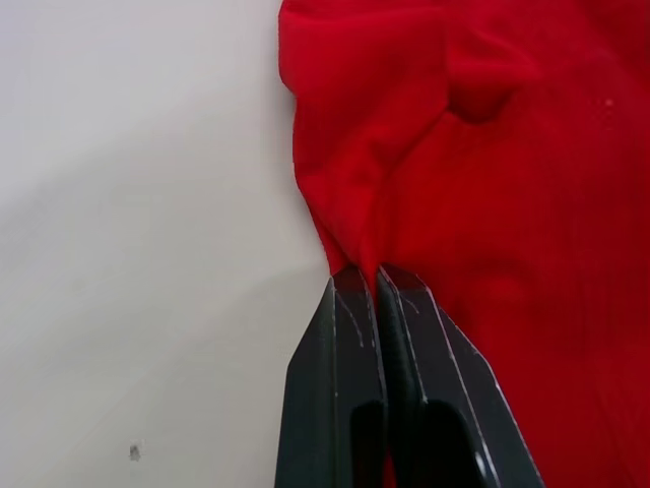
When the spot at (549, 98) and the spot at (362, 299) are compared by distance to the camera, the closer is the spot at (362, 299).
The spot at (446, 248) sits 98 mm from the camera.
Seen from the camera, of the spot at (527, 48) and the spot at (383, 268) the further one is the spot at (527, 48).
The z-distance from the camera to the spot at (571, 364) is 90 mm.
